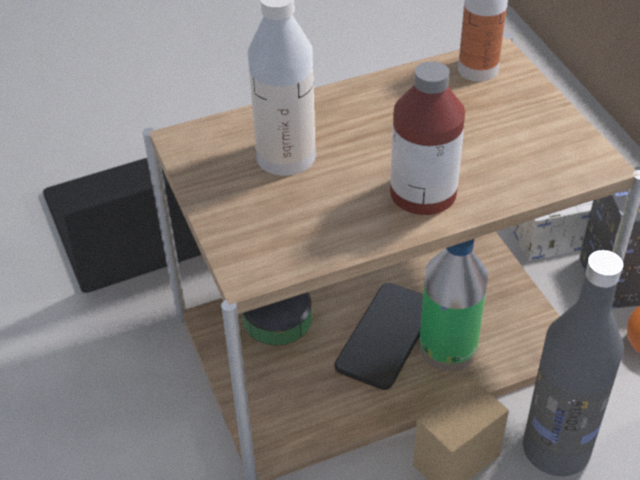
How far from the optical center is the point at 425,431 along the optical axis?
1053 millimetres

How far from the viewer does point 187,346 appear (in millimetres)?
1244

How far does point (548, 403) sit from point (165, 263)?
54.5cm

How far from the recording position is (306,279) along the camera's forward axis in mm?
908

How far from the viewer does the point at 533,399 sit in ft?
3.507

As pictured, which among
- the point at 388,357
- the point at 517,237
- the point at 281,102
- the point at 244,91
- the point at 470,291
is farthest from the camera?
the point at 244,91

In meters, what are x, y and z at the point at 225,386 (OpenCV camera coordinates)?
(-0.110, 0.171, 1.181)

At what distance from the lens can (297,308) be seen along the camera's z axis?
1.217 meters

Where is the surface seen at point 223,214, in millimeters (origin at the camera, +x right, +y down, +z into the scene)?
(-93, -24, 969)

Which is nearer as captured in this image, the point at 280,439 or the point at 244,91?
the point at 280,439

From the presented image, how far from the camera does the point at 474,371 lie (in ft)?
3.902

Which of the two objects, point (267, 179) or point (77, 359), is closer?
point (267, 179)

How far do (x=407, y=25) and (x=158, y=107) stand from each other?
0.456 meters

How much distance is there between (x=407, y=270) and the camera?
130.5 cm

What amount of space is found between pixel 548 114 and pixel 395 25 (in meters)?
0.709

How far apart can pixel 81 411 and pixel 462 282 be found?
467 mm

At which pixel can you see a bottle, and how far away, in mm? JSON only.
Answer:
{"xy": [282, 91], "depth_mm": 933}

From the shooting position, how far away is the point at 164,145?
3.422 ft
